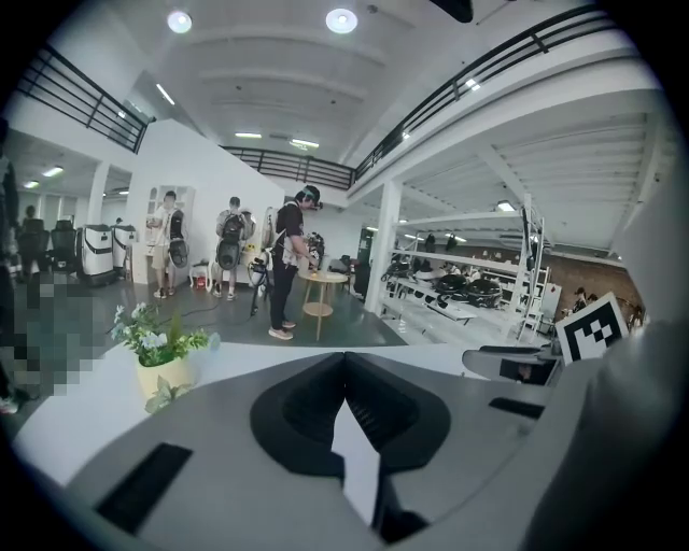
- What's the range from the camera to the spot at x=238, y=139?
Options: 3.90 m | 6.29 m
- 6.29 m
- Which is closer to the camera if you compare the spot at x=294, y=149 and the spot at x=418, y=262?
Options: the spot at x=418, y=262 | the spot at x=294, y=149
- the spot at x=418, y=262
- How far off is the spot at x=299, y=126 from whoever took this picture?
Options: 10.01 m | 17.28 m | 5.79 m
- 5.79 m
- Okay, the spot at x=280, y=125 versus the spot at x=251, y=211: which one's closer to the camera?
Options: the spot at x=280, y=125 | the spot at x=251, y=211
- the spot at x=251, y=211
